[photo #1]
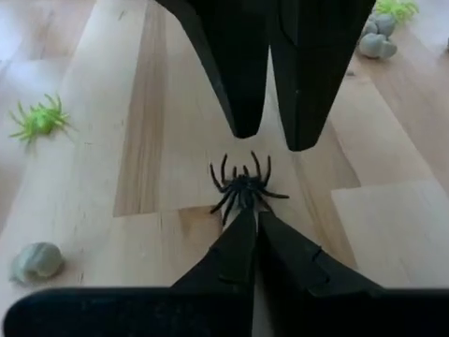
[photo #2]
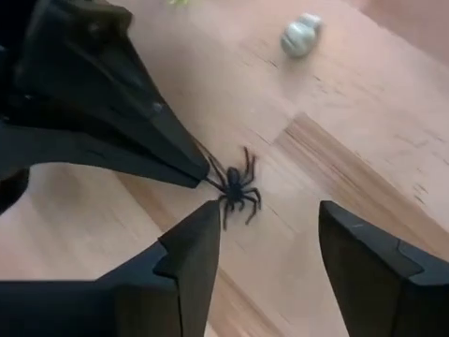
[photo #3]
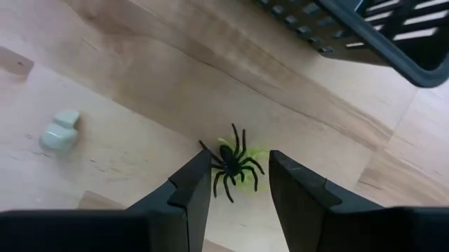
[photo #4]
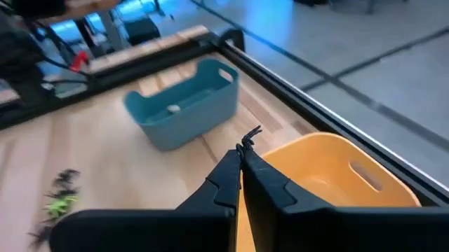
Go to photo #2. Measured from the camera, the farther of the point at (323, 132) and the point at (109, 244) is the point at (109, 244).
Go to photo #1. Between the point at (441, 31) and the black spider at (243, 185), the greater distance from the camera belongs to the point at (441, 31).
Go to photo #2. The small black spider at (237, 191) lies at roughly 14 cm from the camera.
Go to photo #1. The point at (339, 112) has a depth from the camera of 15 cm.
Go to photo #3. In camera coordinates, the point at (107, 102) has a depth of 11 cm.
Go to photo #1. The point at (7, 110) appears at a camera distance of 17 cm.
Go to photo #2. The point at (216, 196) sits 14 cm from the camera.
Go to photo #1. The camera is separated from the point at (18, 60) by 20 cm.
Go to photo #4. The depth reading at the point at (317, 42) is 224 cm.
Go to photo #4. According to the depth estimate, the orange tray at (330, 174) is 23 cm from the camera.
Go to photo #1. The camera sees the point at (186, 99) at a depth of 16 cm.
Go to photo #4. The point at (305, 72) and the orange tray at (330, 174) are 181 cm apart.
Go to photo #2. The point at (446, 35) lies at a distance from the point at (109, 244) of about 18 cm.
